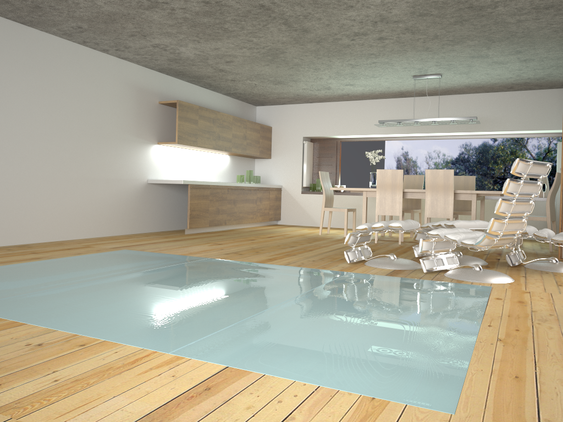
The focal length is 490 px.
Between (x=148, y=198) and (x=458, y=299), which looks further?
(x=148, y=198)

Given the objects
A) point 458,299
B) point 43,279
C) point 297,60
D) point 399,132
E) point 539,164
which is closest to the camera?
point 458,299

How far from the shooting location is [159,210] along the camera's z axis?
755 centimetres

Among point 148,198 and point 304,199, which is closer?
point 148,198

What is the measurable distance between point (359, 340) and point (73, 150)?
4996 millimetres

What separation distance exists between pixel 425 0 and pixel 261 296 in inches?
122

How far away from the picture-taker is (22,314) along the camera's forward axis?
2.52 metres

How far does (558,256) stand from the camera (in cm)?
532

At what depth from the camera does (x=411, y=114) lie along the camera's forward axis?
8.84m

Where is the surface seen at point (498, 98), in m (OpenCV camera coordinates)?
(3.66, -1.65, 8.20)

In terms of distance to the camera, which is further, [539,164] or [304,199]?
[304,199]

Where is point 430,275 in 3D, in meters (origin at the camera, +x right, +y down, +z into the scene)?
(1.27, 0.67, 4.14)

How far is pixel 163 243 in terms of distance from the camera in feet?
19.5

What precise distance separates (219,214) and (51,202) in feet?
8.98

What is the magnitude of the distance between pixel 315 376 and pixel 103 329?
1.09 m

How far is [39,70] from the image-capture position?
561 cm

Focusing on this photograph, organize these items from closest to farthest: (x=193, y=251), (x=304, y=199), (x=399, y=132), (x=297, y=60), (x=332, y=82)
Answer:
(x=193, y=251), (x=297, y=60), (x=332, y=82), (x=399, y=132), (x=304, y=199)

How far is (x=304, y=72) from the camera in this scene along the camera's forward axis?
285 inches

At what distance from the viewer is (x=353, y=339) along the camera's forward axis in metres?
2.24

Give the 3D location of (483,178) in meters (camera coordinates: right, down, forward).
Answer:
(3.61, -0.31, 8.70)

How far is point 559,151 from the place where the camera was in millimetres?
7442

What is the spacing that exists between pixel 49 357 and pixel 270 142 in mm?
8326

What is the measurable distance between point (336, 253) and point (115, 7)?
3436mm
